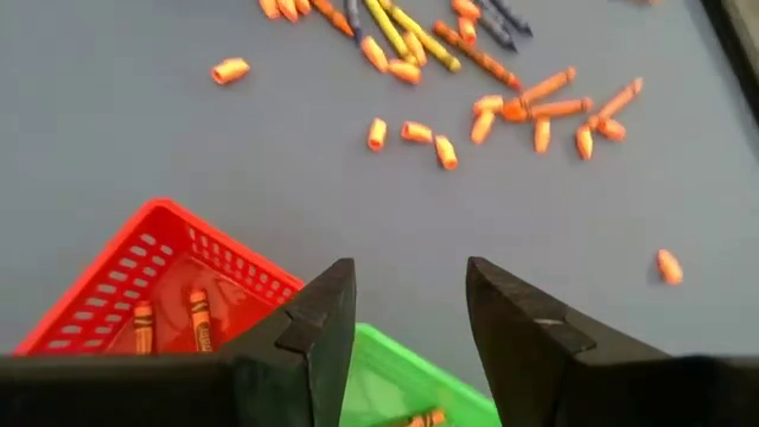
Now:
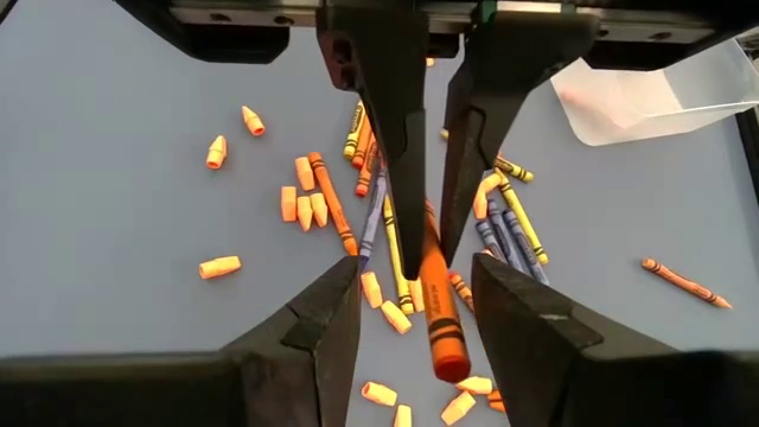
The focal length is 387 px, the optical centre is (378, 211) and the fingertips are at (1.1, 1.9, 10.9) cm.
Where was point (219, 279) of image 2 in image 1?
[233, 83]
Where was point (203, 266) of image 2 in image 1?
[217, 69]
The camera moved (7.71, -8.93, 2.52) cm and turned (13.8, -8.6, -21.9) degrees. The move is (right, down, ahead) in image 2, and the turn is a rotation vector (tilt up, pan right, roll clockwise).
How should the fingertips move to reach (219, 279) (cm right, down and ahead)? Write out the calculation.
Same point in image 1: (233, 83)
Lens distortion: small
Corrected for the turn = (233, 83) rotated by (-13.8, 8.6, 21.9) degrees = (337, 152)
Parallax in y = 152 - 279 = -127 px
Pixels from centre = 152 - 211 = -59 px
Depth = (focal length * move down - pixels from centre * move ahead) / parallax = (387 * (-8.93) - (-59) * 2.52) / (-127) = (-3455.91 - (-148.68)) / (-127) = -3307.23 / (-127) = 26.0 cm
Right of the camera = (x - centre x) * depth / focal length = (219 - 378) * 26.0 / 387 = -10.7 cm
Down from the camera = (y - centre y) * depth / focal length = (279 - 211) * 26.0 / 387 = 4.6 cm
Offset = (right, down, depth) - fingertips = (-10.7, 4.6, 26.0) - (1.1, 1.9, 10.9) = (-11.8, 2.7, 15.1) cm
Would the fingertips close on that exact spot? no
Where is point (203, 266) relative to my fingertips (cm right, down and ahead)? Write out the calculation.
Same point in image 1: (217, 69)
Lens distortion: small
Corrected for the turn = (217, 69) rotated by (-13.8, 8.6, 21.9) degrees = (329, 136)
Parallax in y = 136 - 266 = -130 px
Pixels from centre = 136 - 211 = -75 px
Depth = (focal length * move down - pixels from centre * move ahead) / parallax = (387 * (-8.93) - (-75) * 2.52) / (-130) = (-3455.91 - (-189)) / (-130) = -3266.91 / (-130) = 25.1 cm
Right of the camera = (x - centre x) * depth / focal length = (203 - 378) * 25.1 / 387 = -11.4 cm
Down from the camera = (y - centre y) * depth / focal length = (266 - 211) * 25.1 / 387 = 3.6 cm
Offset = (right, down, depth) - fingertips = (-11.4, 3.6, 25.1) - (1.1, 1.9, 10.9) = (-12.5, 1.7, 14.2) cm
Would the fingertips close on that exact spot? no
